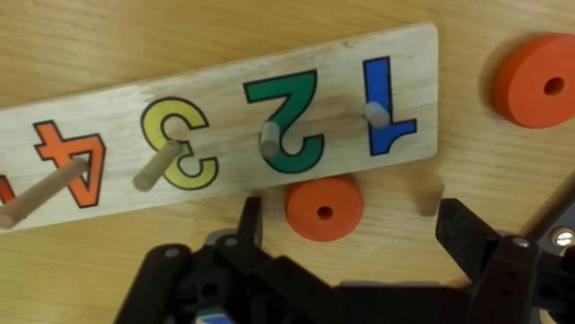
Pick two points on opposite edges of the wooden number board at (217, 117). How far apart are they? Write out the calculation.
Physical size ≈ 5.5 cm
Edge pixels: (208, 69), (232, 192)
Size in pixels = √((232 − 208)² + (192 − 69)²) = 125 px
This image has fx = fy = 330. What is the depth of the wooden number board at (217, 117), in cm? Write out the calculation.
Distance from the camera = focal length × physical size ÷ size in pixels = 330 × 5.5 ÷ 125 = 14.5 cm
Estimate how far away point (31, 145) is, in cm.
13.7
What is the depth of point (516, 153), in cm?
15.0
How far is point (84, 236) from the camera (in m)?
0.173
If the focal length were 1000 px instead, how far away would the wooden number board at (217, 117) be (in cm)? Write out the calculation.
Distance from the camera = focal length × physical size ÷ size in pixels = 1000 × 5.5 ÷ 125 = 44.0 cm
